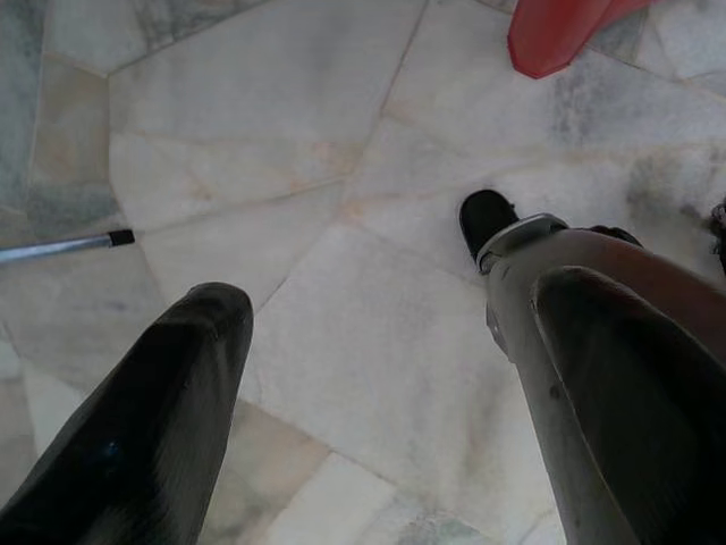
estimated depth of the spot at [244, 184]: 640 mm.
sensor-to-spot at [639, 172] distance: 565 mm.
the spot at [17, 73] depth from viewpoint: 685 mm.
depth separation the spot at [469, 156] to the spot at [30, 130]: 108 mm.
